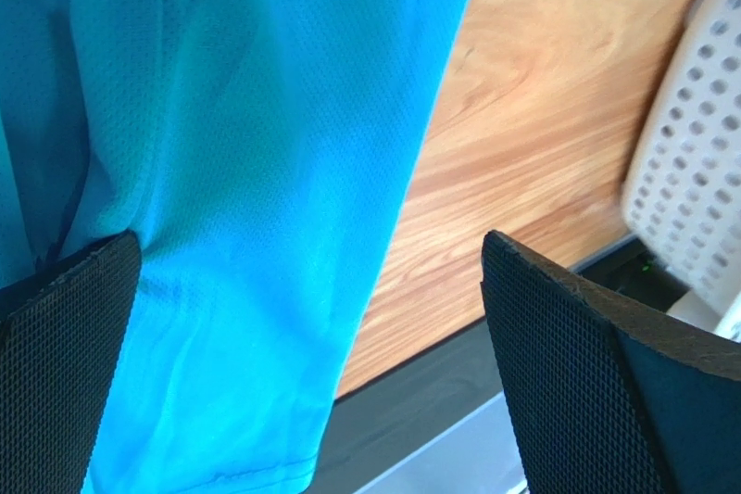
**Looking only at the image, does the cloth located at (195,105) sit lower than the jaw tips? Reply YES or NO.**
NO

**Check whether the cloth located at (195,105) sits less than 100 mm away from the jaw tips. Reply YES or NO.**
YES

